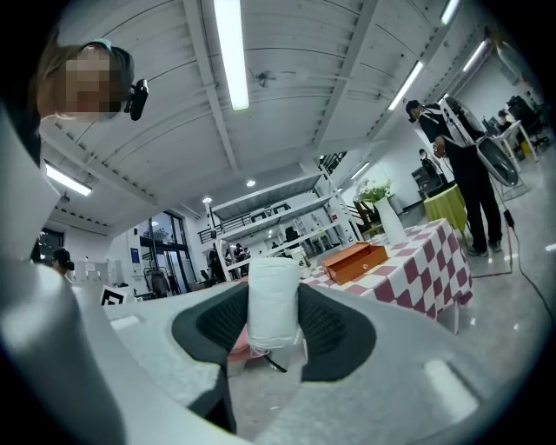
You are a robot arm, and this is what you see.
[request] Pixel (239, 147) is how far from the camera? Round it.
[reply] 2.2 m.
[request] Estimate depth: pixel (353, 128). Round it.
[reply] 2.7 m.
[request] Is pixel (174, 148) more remote from the camera than pixel (176, 233)? Return a boolean.
[reply] False
[request] need distance pixel (254, 162) to pixel (239, 147)
Round it.
[reply] 0.5 m.
[request] what is distance between pixel (223, 167) and pixel (353, 128)
Round it.
[reply] 3.3 m.
[request] Any idea how far pixel (174, 148) is from pixel (176, 233)? Round it.
[reply] 6.2 m.
[request] For this image, determine the depth of pixel (223, 167). Round it.
[reply] 2.5 m.
